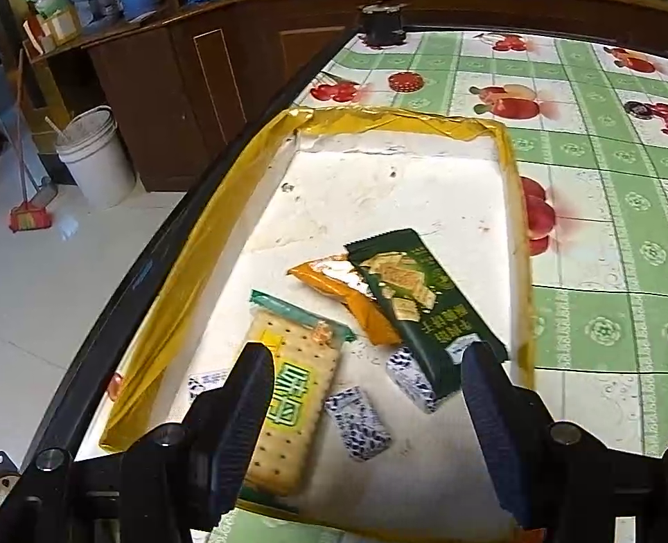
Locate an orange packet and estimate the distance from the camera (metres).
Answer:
(346,289), 0.227 metres

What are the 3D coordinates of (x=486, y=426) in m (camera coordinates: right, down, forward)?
(0.034, 0.036, 0.090)

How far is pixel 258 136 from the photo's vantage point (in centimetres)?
30.9

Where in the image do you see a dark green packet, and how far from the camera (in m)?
(423, 306), 0.212 m

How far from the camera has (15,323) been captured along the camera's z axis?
53.08 inches

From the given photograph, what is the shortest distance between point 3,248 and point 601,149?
2375 mm

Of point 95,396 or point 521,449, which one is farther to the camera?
point 95,396

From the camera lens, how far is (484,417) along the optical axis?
9.3cm

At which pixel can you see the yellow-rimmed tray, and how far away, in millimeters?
[509, 174], 264 millimeters

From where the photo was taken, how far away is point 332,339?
223 mm

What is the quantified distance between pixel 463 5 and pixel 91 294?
1.57 m

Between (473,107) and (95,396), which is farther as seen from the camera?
(473,107)

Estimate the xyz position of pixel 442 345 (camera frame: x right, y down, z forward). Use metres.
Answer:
(0.052, 0.036, 0.199)

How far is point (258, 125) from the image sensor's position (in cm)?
42.2

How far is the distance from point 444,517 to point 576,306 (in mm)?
145

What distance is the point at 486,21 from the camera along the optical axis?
3.409 ft

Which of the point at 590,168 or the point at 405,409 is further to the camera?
the point at 590,168

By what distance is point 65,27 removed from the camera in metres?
1.27

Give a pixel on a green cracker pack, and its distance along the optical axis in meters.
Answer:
[294,410], 0.192 meters

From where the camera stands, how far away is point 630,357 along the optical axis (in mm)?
195

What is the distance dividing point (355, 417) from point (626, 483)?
148mm
